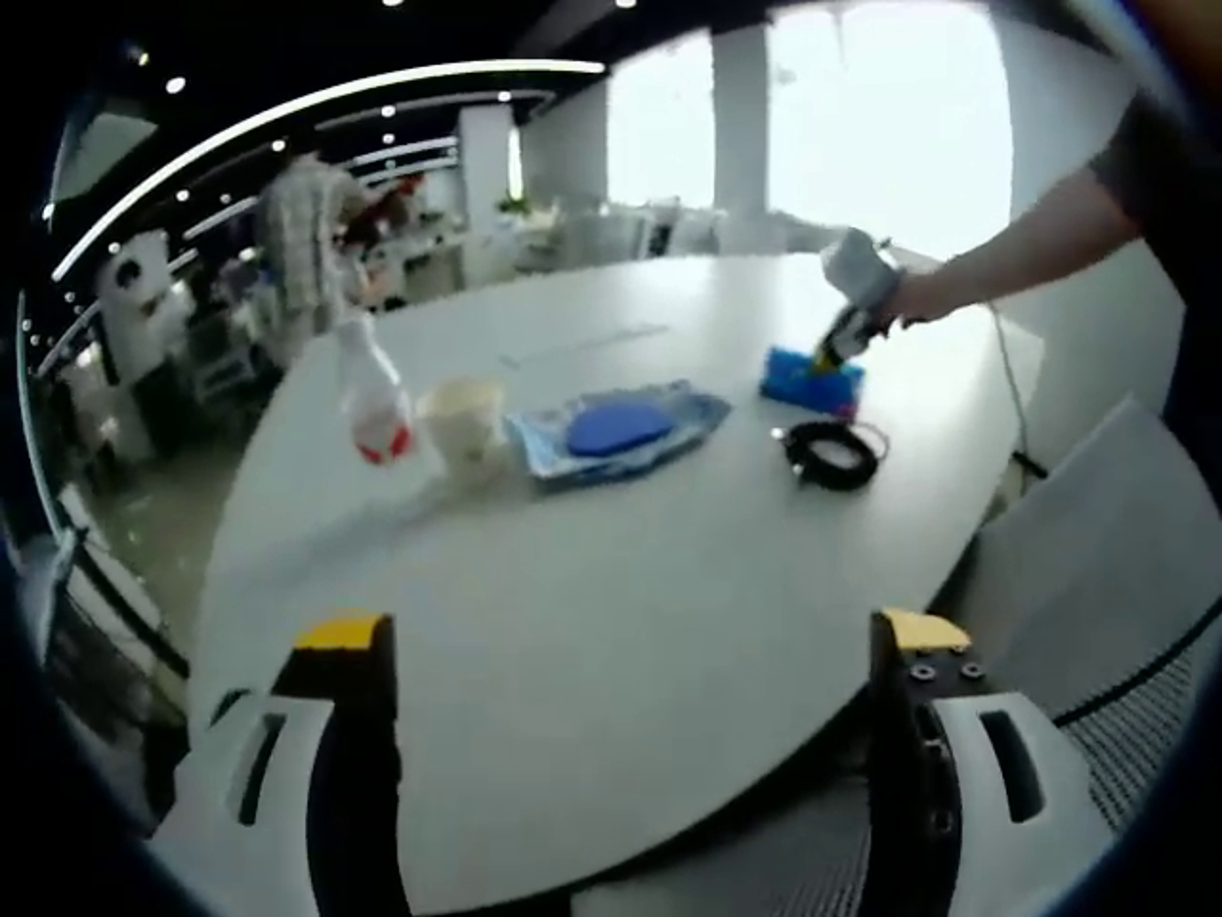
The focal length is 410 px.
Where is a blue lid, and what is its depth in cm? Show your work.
Pixel: (613, 428)
Edge pixels: (568, 439), (667, 415)
Apparent size = √((667 − 568)² + (439 − 415)²) = 102 px
Real size ≈ 10.5 cm
Distance from the camera = focal length × real size ÷ apparent size = 410 × 10.5 ÷ 102 = 42.2 cm
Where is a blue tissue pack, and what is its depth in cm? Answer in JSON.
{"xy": [791, 381], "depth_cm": 46.2}
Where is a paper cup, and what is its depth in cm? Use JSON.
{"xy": [461, 411], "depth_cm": 30.2}
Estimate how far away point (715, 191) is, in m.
2.719
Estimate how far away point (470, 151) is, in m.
3.944
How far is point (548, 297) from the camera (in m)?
0.881
